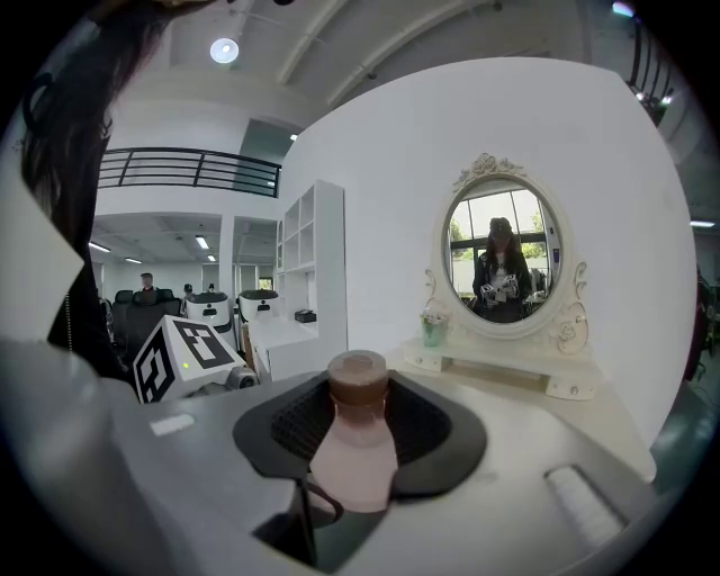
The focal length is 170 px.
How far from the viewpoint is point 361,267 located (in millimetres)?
1127

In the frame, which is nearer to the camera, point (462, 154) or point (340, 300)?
point (462, 154)

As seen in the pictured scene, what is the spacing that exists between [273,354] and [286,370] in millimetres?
137

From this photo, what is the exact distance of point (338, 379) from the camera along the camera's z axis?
0.290 ft

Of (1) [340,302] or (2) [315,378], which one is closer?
(2) [315,378]

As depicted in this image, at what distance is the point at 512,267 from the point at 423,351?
1.532 feet

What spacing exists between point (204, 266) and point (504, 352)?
18.548 feet

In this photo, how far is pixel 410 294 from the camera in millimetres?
822

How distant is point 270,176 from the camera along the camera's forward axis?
118.84 inches

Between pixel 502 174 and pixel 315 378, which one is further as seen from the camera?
pixel 502 174

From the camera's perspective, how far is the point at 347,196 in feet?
4.069

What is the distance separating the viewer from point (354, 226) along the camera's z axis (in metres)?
1.169

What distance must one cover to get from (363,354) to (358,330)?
1105 mm

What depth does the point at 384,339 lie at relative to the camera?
3.198ft

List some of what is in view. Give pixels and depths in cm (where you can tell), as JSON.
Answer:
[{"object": "small container", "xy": [358, 450]}, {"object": "brown cap", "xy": [358, 380], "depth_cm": 8.7}, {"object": "oval mirror", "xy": [502, 250]}]

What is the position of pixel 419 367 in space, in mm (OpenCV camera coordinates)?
(234, 326, 622)

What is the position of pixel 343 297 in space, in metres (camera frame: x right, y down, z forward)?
(-0.125, 0.085, 1.254)

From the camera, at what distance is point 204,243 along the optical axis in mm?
3276
